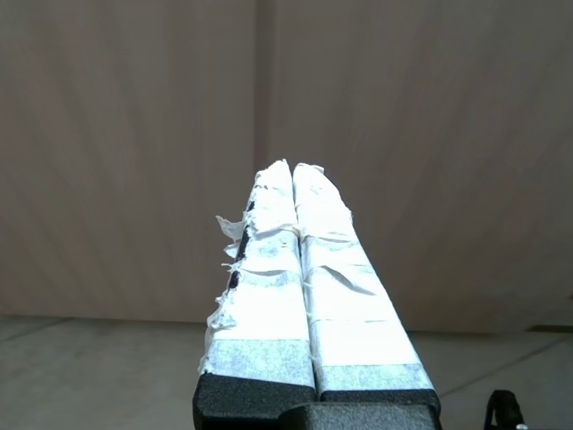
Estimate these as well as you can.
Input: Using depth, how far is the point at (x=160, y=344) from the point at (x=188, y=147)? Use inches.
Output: 18.4 in.
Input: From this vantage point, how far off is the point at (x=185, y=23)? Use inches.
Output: 11.3 in.
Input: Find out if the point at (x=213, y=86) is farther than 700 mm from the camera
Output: No.
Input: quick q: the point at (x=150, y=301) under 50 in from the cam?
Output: Yes.
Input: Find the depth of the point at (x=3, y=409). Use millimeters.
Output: 666 mm.
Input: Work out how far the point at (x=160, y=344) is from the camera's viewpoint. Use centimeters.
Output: 74.1 cm.
